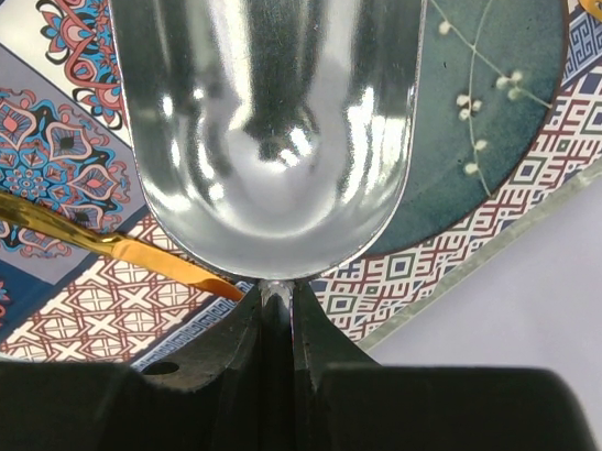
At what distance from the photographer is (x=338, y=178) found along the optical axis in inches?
4.45

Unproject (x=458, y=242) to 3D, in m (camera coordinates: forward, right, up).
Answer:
(0.369, 0.134, -0.015)

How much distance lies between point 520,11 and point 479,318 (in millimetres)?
279

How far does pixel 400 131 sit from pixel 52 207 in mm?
227

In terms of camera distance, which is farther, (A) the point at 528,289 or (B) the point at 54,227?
(A) the point at 528,289

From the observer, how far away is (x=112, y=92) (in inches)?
8.91

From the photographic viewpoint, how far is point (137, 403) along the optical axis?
34mm

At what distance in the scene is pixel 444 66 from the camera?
0.259 m

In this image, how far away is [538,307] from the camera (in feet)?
1.271

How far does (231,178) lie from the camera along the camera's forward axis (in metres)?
0.110

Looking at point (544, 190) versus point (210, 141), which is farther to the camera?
point (544, 190)

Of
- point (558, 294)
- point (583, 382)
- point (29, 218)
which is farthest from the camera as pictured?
point (558, 294)

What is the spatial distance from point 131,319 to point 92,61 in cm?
19.0

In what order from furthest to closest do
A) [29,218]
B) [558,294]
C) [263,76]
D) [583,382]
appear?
[558,294], [583,382], [29,218], [263,76]

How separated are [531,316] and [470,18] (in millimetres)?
270

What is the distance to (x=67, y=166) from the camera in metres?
0.243

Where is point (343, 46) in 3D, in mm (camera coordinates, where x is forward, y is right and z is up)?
(99, 10, 41)

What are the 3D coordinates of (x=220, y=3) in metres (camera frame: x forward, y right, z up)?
(0.095, -0.018, 0.048)

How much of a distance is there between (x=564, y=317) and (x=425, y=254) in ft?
0.437

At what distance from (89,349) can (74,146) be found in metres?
0.174

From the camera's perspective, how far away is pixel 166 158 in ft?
0.365

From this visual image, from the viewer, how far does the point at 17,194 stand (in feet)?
0.804

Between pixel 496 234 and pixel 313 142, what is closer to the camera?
pixel 313 142
